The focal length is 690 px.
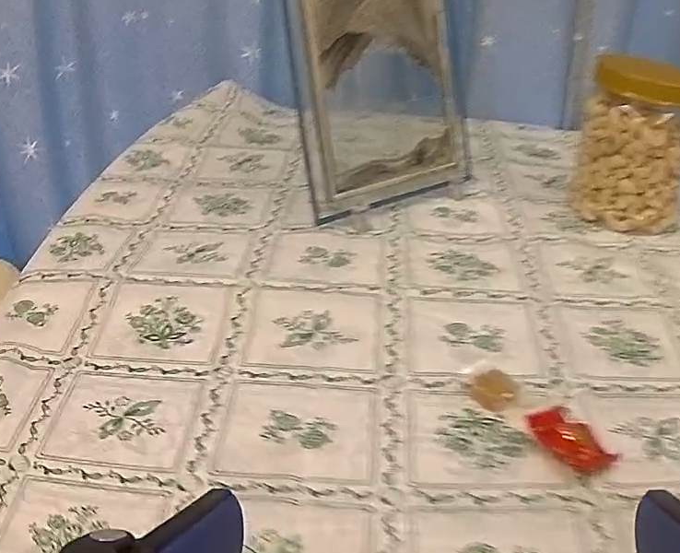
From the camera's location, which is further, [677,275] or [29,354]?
[677,275]

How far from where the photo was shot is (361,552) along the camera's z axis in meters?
0.293

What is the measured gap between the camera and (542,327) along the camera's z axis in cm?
43.6

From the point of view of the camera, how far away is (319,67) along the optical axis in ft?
1.660

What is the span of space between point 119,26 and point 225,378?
60.8 cm

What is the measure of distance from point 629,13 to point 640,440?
62.7cm

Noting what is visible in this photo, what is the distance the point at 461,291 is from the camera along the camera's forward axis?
46.7 cm

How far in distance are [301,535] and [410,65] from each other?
398 mm

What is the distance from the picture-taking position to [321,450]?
34.8 centimetres

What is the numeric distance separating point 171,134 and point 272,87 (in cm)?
17.3

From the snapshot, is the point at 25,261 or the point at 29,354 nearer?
the point at 29,354

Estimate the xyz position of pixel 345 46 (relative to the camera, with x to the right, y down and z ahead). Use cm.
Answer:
(0.1, -17.9, 51.6)

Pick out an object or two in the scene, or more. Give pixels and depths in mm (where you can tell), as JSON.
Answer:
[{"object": "small clear-wrapped brown sweet", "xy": [491, 387]}, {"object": "red wrapped candy", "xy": [569, 441], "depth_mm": 331}]

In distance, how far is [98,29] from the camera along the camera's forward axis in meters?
0.819

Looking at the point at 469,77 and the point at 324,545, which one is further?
the point at 469,77

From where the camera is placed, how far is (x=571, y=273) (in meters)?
0.493

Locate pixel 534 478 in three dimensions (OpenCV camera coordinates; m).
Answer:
(0.097, 0.102, 0.328)

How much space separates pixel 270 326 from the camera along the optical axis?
43.7 centimetres
